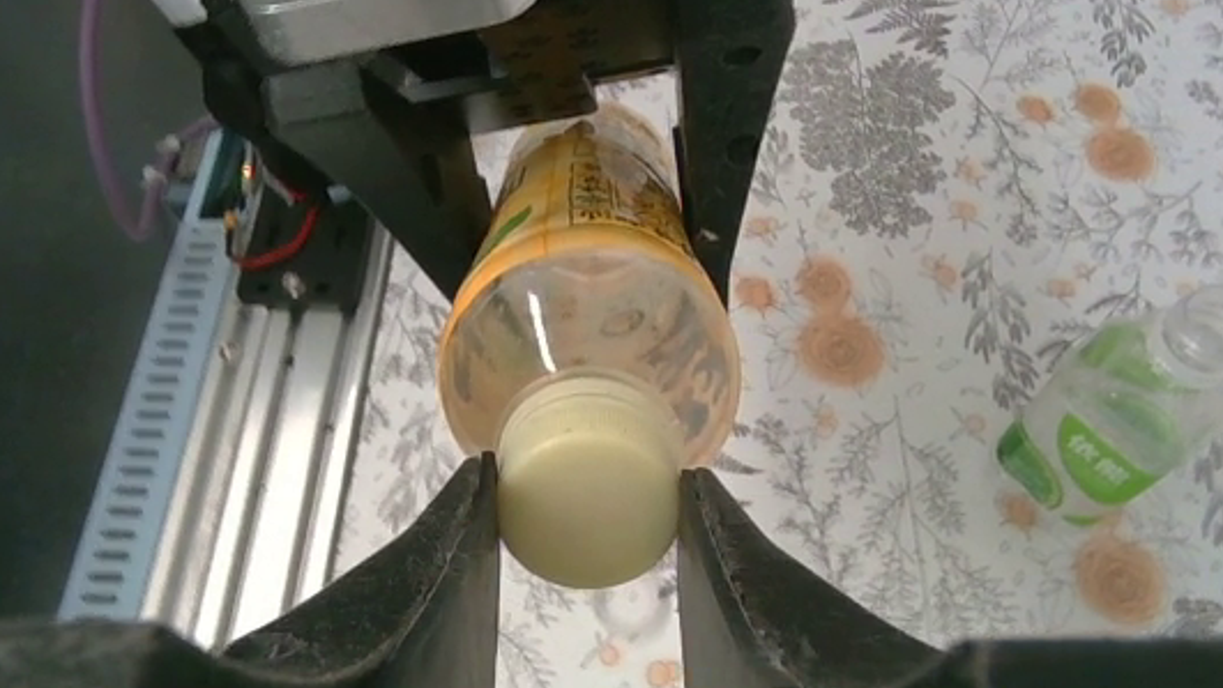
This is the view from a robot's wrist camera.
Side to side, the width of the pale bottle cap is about 0.027 m.
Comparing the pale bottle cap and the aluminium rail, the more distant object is the aluminium rail.
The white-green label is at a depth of 0.364 m.
